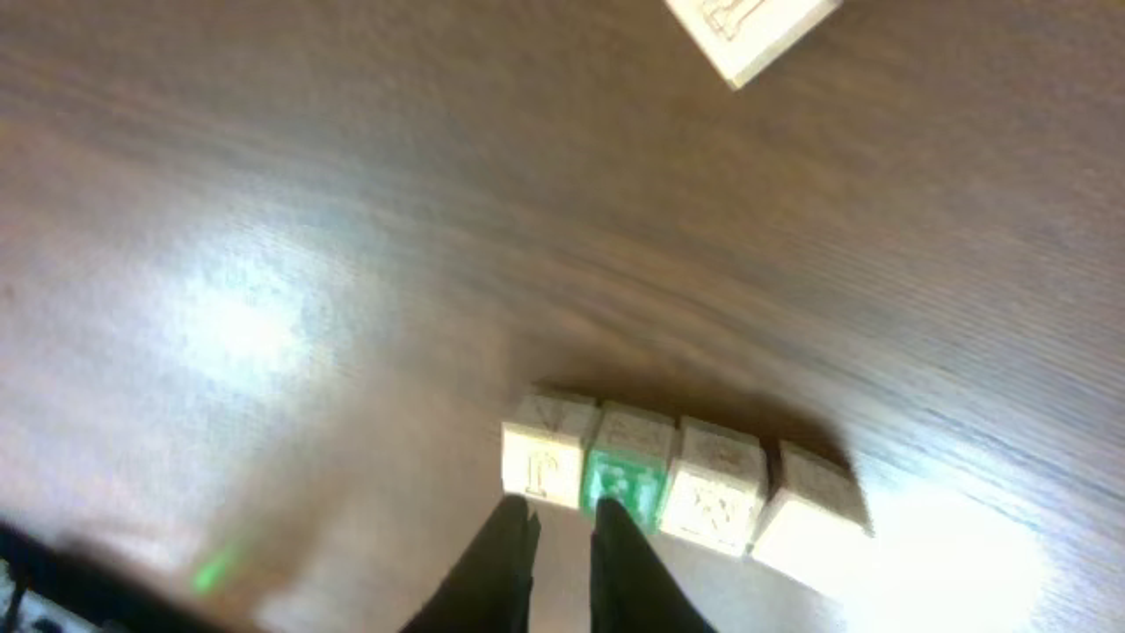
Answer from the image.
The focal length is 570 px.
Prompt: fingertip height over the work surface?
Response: approx. 127 millimetres

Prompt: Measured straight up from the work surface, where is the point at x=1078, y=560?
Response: approx. 0 millimetres

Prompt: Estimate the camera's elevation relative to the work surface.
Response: approx. 199 millimetres

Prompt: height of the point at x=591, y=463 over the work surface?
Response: approx. 30 millimetres

